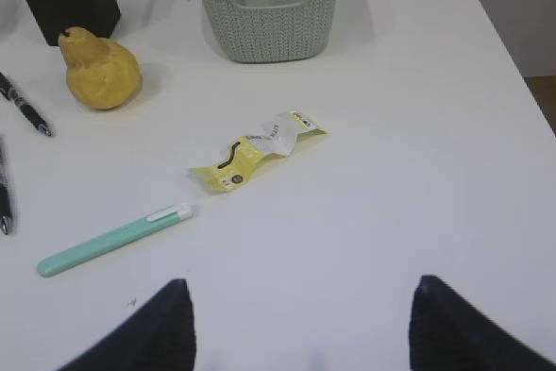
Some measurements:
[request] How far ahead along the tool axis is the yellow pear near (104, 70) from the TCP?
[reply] around 0.377 m
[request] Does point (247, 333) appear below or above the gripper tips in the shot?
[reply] below
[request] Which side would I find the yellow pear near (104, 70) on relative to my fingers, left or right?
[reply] left
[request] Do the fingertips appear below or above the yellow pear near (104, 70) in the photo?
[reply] below
